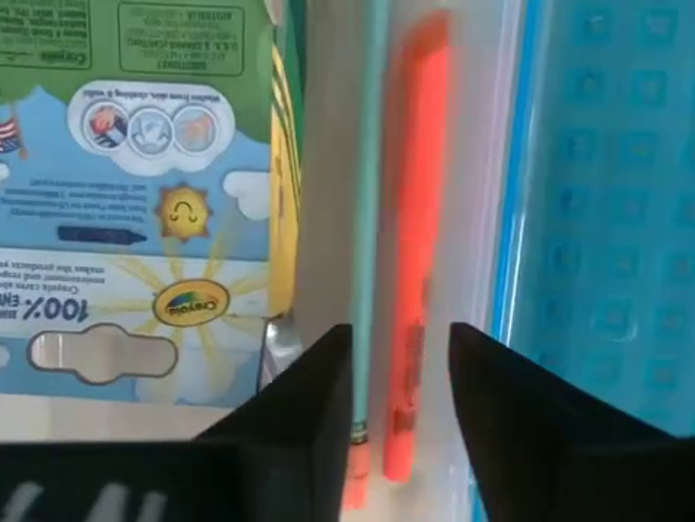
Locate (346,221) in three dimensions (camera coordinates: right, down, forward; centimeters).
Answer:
(0.0, -1.1, 13.5)

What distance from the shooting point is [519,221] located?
5.31 inches

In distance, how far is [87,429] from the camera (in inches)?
5.69

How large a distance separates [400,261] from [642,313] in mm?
75

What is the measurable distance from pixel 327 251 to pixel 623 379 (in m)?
0.098

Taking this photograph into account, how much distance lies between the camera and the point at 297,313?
0.456ft

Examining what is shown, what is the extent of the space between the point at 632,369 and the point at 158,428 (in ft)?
0.479

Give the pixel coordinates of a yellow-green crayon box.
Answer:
(109, 205)

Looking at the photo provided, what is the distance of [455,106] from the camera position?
0.130m

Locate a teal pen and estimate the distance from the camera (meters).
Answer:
(367, 190), 0.134 meters

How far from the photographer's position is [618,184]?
0.433 ft

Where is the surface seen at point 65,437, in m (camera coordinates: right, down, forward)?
(-0.086, 0.054, 0.145)

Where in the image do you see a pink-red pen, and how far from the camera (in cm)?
(419, 218), 13.5 cm

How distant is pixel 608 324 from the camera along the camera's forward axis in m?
0.138

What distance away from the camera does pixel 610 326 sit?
13.8 centimetres

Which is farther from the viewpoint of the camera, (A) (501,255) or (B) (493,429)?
(A) (501,255)

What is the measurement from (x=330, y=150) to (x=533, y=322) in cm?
7.8

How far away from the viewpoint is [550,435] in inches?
2.35

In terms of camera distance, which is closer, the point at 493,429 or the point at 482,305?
the point at 493,429

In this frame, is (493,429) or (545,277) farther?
(545,277)
